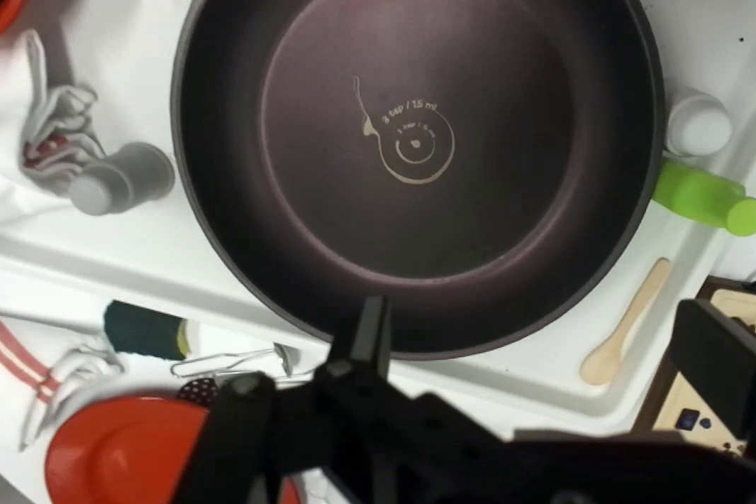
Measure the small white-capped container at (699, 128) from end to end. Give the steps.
True size ≈ 3.8 cm
Edge pixels: (695, 157), (705, 93)
Size in pixels = √((705 − 695)² + (157 − 93)²) = 65 px
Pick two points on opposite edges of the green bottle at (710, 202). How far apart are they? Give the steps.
True size ≈ 2.8 cm
Edge pixels: (702, 223), (720, 177)
Size in pixels = √((720 − 702)² + (223 − 177)²) = 49 px
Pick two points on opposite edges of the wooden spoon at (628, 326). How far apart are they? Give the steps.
True size ≈ 12.6 cm
Edge pixels: (587, 384), (671, 267)
Size in pixels = √((671 − 587)² + (384 − 267)²) = 144 px
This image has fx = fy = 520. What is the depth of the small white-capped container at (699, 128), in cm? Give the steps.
Distance = focal length × true size / size in pixels = 520 × 3.8 / 65 = 30.4 cm
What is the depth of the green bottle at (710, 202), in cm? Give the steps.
Distance = focal length × true size / size in pixels = 520 × 2.8 / 49 = 29.7 cm
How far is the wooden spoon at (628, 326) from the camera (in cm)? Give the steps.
Distance = focal length × true size / size in pixels = 520 × 12.6 / 144 = 45.5 cm
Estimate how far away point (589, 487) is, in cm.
8.3
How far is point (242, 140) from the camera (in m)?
0.378
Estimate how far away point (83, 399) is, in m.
0.510
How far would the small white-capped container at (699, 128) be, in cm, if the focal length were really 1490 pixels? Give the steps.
Distance = focal length × true size / size in pixels = 1490 × 3.8 / 65 = 87.1 cm
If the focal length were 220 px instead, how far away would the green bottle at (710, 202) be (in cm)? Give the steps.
Distance = focal length × true size / size in pixels = 220 × 2.8 / 49 = 12.6 cm
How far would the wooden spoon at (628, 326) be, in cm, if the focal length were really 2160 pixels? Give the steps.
Distance = focal length × true size / size in pixels = 2160 × 12.6 / 144 = 189.0 cm
